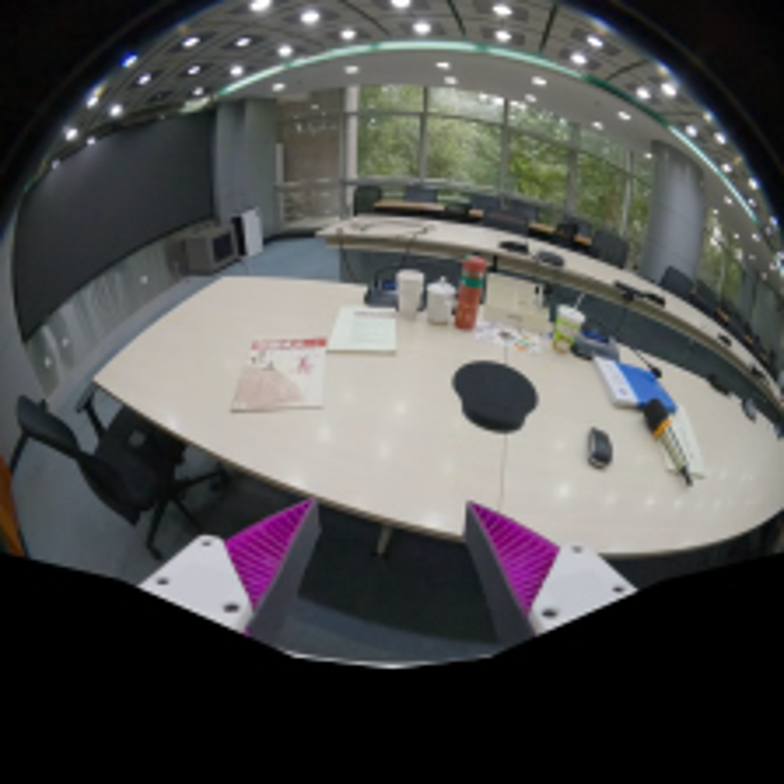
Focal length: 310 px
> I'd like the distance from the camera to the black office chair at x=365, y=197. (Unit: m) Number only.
3.749
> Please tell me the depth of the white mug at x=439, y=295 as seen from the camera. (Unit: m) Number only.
0.858
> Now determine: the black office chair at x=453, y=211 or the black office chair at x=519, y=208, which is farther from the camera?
black office chair at x=519, y=208
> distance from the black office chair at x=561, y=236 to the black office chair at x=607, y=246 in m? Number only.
0.629
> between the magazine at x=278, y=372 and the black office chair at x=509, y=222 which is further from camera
black office chair
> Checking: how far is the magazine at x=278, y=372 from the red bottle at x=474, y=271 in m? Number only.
0.592
